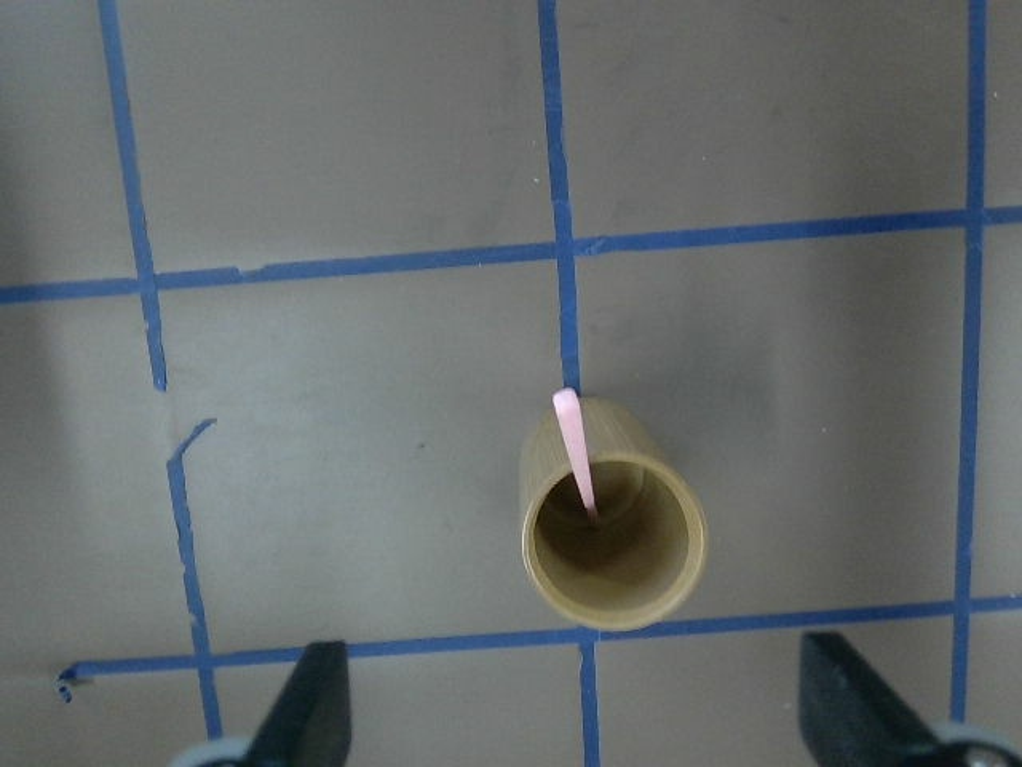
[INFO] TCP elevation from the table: 0.287 meters
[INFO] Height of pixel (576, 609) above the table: 0.125 meters
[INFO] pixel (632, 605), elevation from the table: 0.119 meters
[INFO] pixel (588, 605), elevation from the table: 0.120 meters
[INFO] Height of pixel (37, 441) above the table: 0.000 meters
